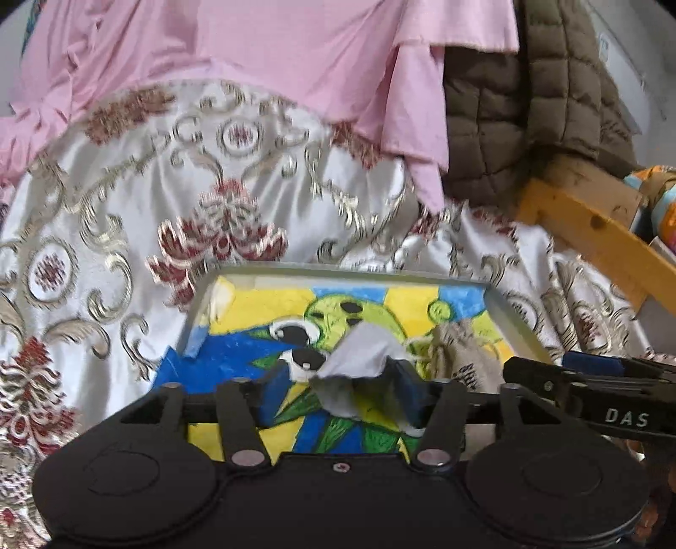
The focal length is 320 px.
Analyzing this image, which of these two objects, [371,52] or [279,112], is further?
[371,52]

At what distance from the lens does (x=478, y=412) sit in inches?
3.43

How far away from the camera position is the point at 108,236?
0.854 feet

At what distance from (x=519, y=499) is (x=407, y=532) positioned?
22 millimetres

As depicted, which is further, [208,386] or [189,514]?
[208,386]

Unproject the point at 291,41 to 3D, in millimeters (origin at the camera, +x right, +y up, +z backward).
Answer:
(-120, 594, -570)

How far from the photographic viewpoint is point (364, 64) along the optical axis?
0.602m

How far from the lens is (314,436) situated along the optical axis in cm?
21.9

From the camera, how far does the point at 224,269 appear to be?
327mm

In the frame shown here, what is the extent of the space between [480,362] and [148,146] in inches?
16.65

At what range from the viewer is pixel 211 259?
33.3 centimetres

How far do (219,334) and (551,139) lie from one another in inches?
21.45

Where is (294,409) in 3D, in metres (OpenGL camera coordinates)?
(-0.037, -0.092, -0.236)

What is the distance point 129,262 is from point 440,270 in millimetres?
378

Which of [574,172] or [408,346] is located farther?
[574,172]

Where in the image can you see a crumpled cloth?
[359, 368]

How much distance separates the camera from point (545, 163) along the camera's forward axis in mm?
465

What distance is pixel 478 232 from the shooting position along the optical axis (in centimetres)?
45.5
